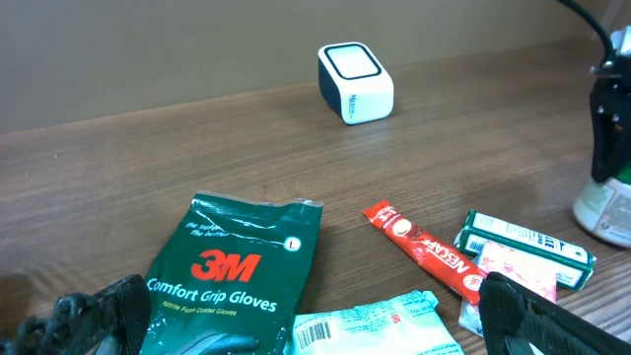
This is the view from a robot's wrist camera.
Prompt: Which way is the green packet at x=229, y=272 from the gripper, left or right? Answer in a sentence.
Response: To line up with the green packet at x=229, y=272, the gripper must shift left.

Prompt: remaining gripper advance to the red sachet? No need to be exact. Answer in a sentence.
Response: Along where the gripper points, the separation between its tips and the red sachet is 0.14 m.

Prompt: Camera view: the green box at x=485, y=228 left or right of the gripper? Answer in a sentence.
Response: For alignment with the green box, the direction of travel is right.

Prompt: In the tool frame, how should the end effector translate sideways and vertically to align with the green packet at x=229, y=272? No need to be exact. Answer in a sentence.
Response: The in-plane displacement from the gripper axis to the green packet at x=229, y=272 amounts to 0.07 m left and 0.11 m down.

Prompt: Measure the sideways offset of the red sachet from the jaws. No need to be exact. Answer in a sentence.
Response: The arm's lateral step to align the jaws with the red sachet is 0.10 m right.

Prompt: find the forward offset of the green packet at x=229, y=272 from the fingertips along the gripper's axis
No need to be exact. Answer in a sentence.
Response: The approach depth from the fingertips to the green packet at x=229, y=272 is about 0.13 m.

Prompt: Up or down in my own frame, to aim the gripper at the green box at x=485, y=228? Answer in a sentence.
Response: To aim directly at the green box at x=485, y=228, the end effector must shift, in its own frame, down.

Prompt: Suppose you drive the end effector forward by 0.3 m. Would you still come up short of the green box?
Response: nope

